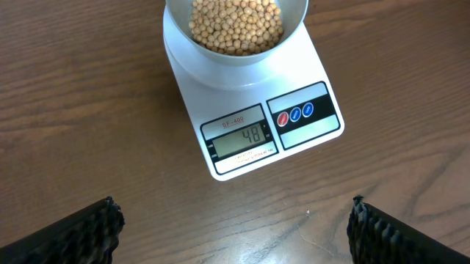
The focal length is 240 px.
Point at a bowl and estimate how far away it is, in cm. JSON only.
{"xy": [239, 59], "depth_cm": 19.7}
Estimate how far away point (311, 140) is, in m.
0.26
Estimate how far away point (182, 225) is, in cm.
24.8
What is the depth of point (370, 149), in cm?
27.5
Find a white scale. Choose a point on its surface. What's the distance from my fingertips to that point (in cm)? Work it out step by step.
Where the fingertips would meet: at (234, 217), depth ≈ 9.5 cm
White scale: at (263, 108), depth ≈ 25.3 cm
Forward = object depth - fingertip depth = 25.3 - 9.5 = 15.8 cm
Right of the fingertips ≈ 2.8 cm
Down from the fingertips ≈ -5.9 cm
Straight-line distance = sqrt(forward^2 + right^2 + down^2) = sqrt(15.8^2 + 2.8^2 + (-5.9)^2) = 17.1 cm
